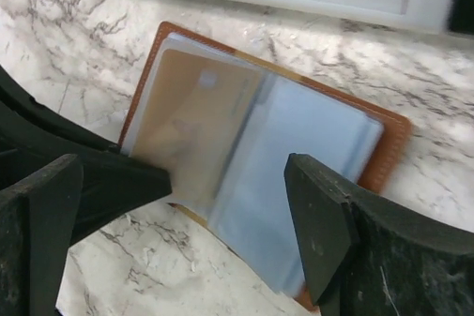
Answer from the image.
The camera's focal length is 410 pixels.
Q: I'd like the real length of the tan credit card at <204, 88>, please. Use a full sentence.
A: The estimate for the length of the tan credit card at <204, 88> is 7.3 cm.
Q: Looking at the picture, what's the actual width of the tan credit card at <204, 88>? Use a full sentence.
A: The width across the tan credit card at <204, 88> works out to 5.2 cm.
